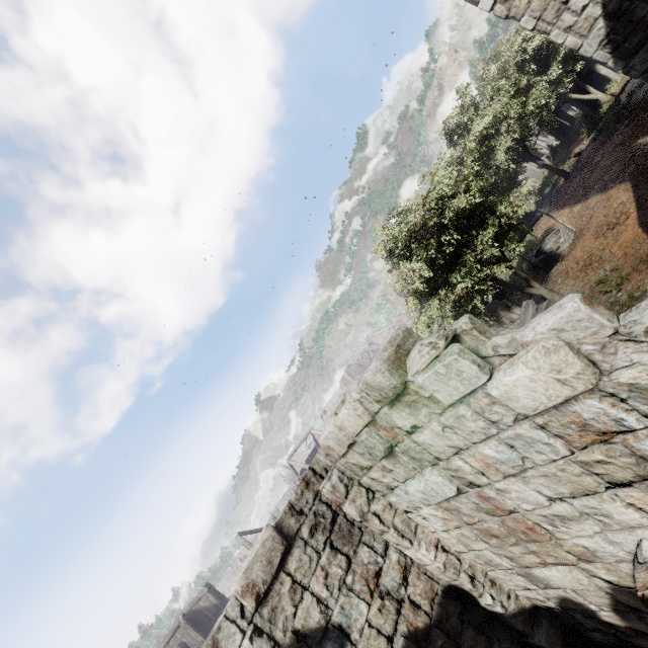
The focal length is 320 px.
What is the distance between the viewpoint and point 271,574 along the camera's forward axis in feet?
13.5

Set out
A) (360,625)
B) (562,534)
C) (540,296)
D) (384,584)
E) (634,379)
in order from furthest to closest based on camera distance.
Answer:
(540,296) > (384,584) > (360,625) > (562,534) > (634,379)

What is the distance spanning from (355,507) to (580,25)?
1239 centimetres

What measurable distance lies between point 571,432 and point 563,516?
4.01ft

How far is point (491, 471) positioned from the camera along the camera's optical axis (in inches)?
128

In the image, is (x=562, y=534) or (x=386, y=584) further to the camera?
(x=386, y=584)

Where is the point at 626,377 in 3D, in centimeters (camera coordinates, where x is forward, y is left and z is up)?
(214, -200, -35)

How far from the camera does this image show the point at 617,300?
10047mm

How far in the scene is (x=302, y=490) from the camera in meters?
4.93

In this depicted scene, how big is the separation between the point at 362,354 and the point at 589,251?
1356 inches

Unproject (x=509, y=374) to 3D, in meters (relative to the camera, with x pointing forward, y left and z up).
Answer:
(2.48, -1.42, -0.38)

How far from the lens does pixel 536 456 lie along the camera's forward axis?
285 centimetres

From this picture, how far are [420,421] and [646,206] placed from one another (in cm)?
1324

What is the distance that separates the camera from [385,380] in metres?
3.19

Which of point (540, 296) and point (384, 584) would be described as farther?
point (540, 296)

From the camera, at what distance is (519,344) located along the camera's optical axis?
9.03 ft

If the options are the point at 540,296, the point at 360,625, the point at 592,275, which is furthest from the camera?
the point at 540,296

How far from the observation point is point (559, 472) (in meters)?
2.82

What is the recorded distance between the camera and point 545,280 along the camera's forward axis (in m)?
14.8

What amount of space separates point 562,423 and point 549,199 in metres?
26.1

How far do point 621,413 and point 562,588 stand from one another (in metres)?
3.04

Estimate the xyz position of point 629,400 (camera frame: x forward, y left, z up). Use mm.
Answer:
(2160, -2035, -510)
